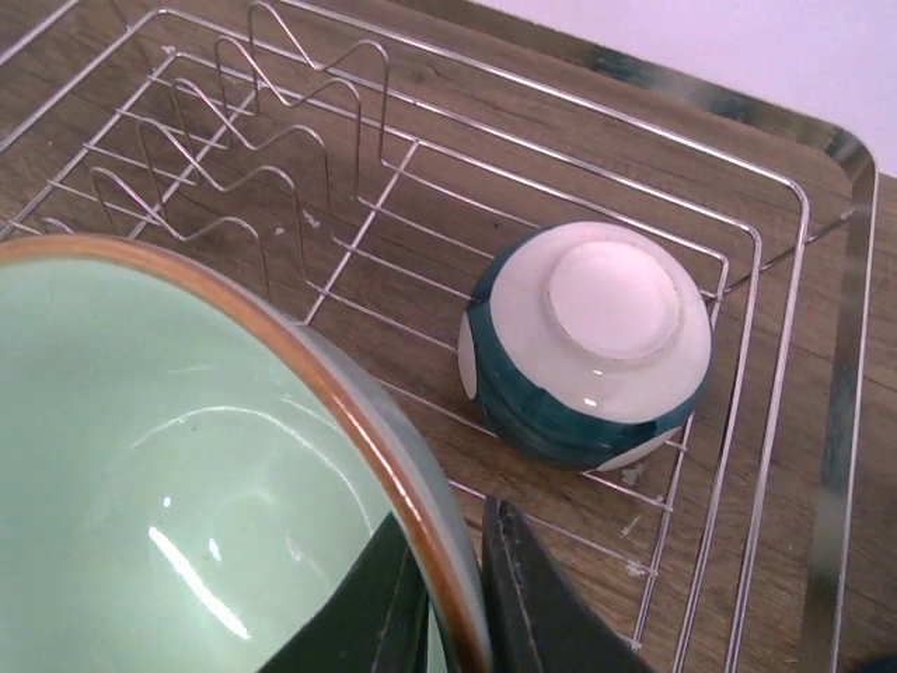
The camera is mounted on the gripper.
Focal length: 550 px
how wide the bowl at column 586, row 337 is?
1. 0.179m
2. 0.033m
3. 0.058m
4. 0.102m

4

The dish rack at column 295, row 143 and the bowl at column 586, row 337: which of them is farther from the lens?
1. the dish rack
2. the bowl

1

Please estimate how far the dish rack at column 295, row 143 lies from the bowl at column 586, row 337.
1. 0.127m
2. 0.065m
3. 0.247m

3

